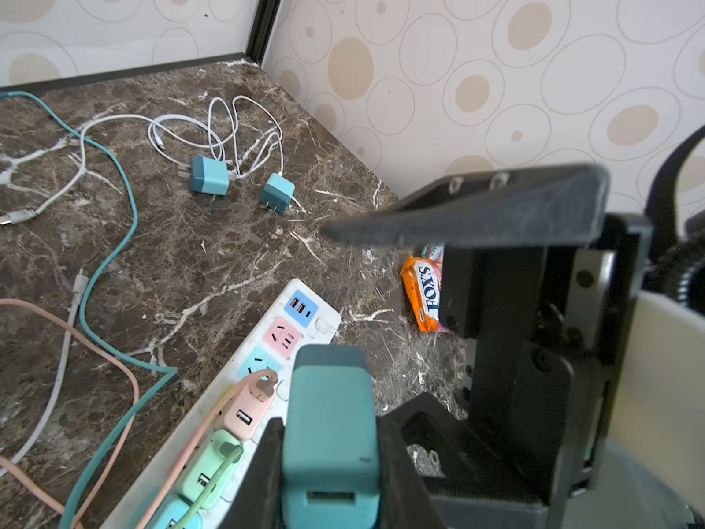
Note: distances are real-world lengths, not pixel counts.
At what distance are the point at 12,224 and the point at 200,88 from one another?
1.126ft

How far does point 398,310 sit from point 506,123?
39.2cm

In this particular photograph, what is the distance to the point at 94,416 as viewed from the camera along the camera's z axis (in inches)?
8.75

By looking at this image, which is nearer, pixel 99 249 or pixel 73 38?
pixel 99 249

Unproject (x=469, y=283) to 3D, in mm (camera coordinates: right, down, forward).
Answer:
(53, 8, 140)

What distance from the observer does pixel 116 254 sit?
28.8 cm

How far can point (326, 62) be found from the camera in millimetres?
638

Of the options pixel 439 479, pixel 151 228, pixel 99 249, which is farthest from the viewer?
pixel 151 228

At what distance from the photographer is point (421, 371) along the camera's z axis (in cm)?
43.9

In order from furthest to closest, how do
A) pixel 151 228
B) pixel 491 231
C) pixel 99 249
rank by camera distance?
pixel 151 228
pixel 99 249
pixel 491 231

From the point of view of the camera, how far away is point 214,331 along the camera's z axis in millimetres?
305

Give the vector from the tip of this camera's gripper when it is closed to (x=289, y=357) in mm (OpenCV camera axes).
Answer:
(-58, 40, 212)

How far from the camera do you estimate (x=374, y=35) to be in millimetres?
580

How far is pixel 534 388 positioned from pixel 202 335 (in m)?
0.289

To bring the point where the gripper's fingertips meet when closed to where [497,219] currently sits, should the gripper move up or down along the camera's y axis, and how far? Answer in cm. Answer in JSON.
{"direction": "up", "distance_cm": 6.3}

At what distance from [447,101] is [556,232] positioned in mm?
593

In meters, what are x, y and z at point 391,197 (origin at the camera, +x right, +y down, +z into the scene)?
(0.081, -0.134, 0.639)

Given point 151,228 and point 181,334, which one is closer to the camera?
point 181,334

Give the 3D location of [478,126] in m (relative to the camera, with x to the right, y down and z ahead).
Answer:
(0.242, -0.250, 0.597)

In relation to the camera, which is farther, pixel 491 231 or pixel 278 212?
pixel 278 212

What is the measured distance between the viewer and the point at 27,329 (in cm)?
22.4

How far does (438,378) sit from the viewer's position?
0.450 meters

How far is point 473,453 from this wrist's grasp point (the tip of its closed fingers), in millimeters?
74

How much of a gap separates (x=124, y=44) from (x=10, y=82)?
0.157 metres

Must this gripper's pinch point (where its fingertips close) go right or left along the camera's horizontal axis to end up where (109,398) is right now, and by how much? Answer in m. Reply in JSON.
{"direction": "left", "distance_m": 0.197}

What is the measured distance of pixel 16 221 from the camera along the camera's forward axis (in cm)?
25.1

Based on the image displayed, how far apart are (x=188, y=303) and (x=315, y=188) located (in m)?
0.289
